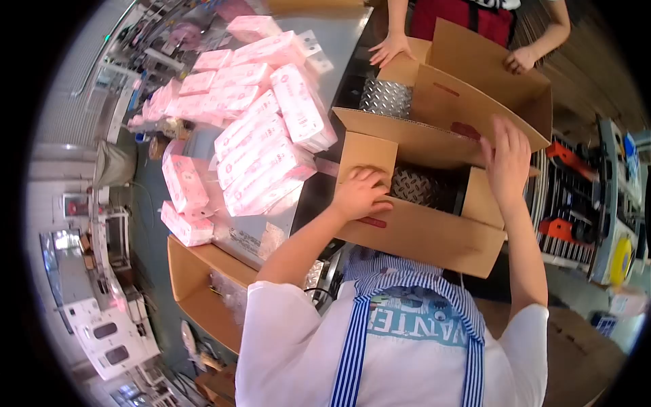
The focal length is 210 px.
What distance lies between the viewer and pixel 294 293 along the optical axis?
0.31 meters

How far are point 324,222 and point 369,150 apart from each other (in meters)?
0.21

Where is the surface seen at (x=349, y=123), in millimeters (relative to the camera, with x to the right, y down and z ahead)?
(12, -213, 474)

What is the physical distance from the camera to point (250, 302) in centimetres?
28.0

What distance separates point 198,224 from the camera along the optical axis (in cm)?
62.2

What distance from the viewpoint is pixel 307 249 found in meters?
0.37

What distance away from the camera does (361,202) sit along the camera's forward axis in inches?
17.57

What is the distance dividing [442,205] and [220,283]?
3.672 feet

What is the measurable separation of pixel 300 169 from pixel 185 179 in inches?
20.59

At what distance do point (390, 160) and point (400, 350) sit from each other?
1.341 feet

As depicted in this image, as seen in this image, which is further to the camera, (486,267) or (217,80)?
(217,80)

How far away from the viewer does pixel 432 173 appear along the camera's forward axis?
79.0 cm

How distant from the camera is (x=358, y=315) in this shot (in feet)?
0.79

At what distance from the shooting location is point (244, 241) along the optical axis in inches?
26.05

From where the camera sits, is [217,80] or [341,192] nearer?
[341,192]

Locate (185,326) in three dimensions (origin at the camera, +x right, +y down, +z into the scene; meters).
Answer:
(-2.453, 1.765, 2.131)

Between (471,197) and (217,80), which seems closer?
(471,197)

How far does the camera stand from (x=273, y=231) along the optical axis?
63.3cm

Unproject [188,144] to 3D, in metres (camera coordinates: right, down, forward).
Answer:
(-1.325, -0.572, 1.331)

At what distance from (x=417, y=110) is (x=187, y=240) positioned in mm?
974

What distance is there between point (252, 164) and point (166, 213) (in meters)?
0.51
